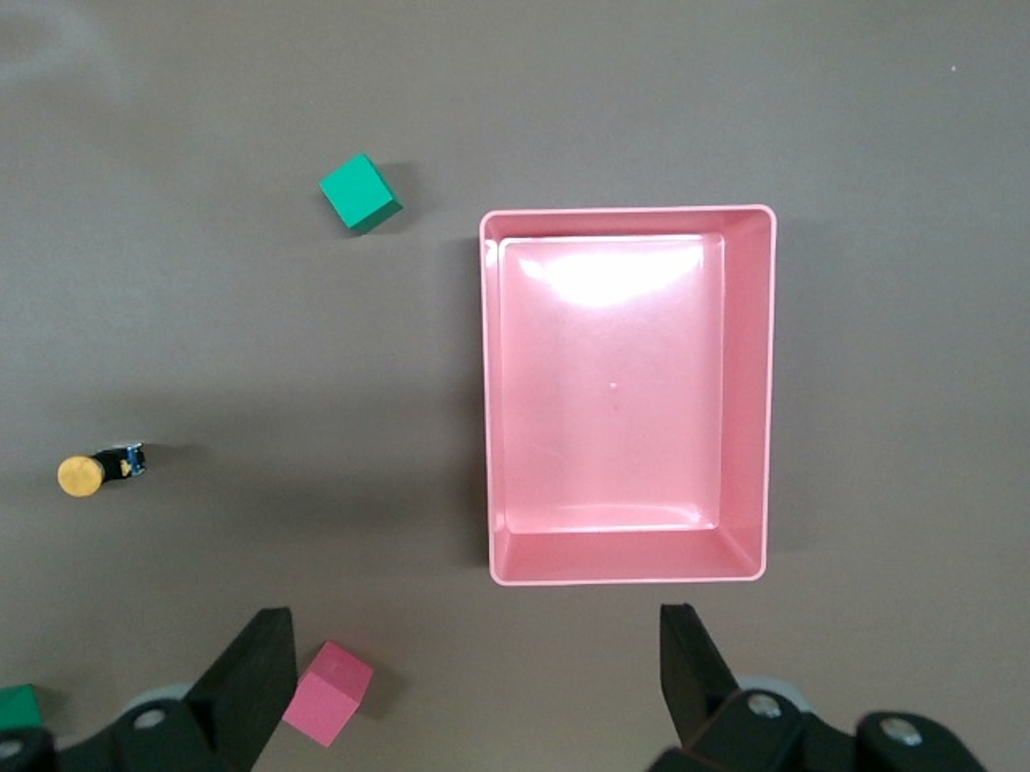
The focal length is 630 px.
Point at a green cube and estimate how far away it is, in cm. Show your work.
Position in the image: (356, 188)
Edges: (341, 168), (379, 222)
Size in the image = √((379 − 341)² + (222 − 168)²) = 66 px
Physical size ≈ 5.6 cm
Distance = focal length × physical size ÷ size in the image = 630 × 5.6 ÷ 66 = 53.5 cm
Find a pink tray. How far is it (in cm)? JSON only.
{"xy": [628, 317], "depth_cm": 61.1}
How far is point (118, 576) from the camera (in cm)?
65.9
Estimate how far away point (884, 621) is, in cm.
65.1
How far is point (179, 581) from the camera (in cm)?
65.9
